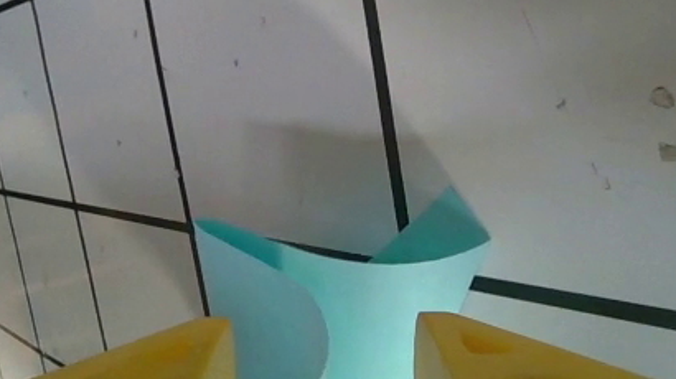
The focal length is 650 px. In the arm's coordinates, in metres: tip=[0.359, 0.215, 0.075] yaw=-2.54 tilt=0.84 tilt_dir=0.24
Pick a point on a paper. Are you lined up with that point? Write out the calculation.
Paper: at (325, 325)
Where the gripper would land if lowered straight down: (537, 230)
Gap right in the picture ≈ -0.030 m
Gap up in the picture ≈ -0.021 m
Picture right, in the arm's axes = (cos(yaw), sin(yaw)) = (cos(-2.54), sin(-2.54)) = (-0.824, -0.566)
Picture up, in the arm's axes = (-sin(yaw), cos(yaw)) = (0.566, -0.824)
Move = gap right × picture right + gap up × picture up = -0.030 × (-0.824, -0.566) + (-0.021) × (0.566, -0.824) = (0.013, 0.034) m
Target = tip + move = (0.359, 0.215) + (0.013, 0.034) = (0.372, 0.249) m
Length of the move = √(0.013² + 0.034²) = 0.036 m
Lined up (within 0.02 m)? 0.036 ≥ 0.02, so no
